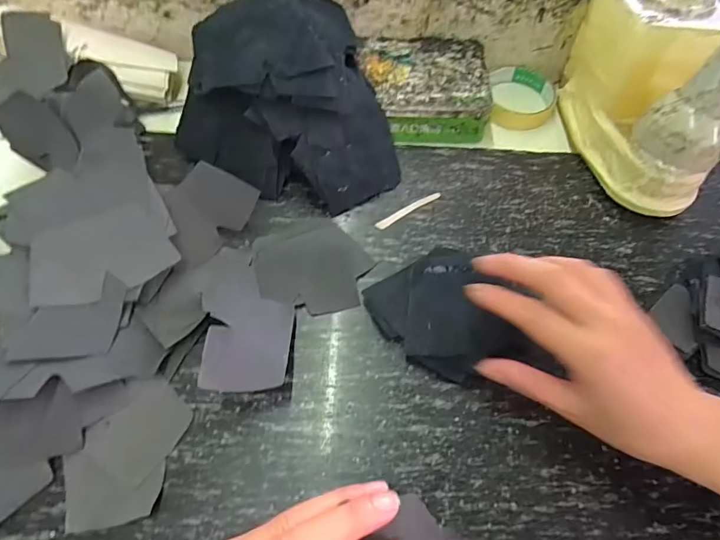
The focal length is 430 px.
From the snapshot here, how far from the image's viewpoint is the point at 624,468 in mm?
268

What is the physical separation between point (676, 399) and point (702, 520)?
102 millimetres

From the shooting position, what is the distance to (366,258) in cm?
35.3

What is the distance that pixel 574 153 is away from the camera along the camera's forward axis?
0.409m

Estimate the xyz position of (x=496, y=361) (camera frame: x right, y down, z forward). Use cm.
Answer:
(8.7, 5.7, 26.3)

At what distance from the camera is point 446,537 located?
20.4 cm

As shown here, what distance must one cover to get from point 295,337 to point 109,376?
120 millimetres

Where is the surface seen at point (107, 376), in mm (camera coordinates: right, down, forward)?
(-163, 70, 301)

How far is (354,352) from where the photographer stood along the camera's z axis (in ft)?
1.034

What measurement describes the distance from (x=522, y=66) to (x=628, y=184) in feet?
0.663

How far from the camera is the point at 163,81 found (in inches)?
17.97

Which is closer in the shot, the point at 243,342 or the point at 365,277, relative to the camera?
the point at 243,342

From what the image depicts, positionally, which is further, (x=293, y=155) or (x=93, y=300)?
(x=293, y=155)

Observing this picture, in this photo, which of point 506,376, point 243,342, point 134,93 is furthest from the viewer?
point 134,93

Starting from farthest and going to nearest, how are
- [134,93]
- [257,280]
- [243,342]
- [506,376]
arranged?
[134,93], [257,280], [243,342], [506,376]

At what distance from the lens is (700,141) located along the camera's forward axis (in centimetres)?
30.6

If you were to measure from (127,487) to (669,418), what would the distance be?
316 mm

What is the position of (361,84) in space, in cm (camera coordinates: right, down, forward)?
(0.3, -16.6, 38.6)

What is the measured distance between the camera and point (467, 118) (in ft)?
1.339

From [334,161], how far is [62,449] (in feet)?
0.885

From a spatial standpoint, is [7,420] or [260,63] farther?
[260,63]

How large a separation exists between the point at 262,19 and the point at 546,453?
0.387 m

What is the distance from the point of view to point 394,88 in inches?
16.44
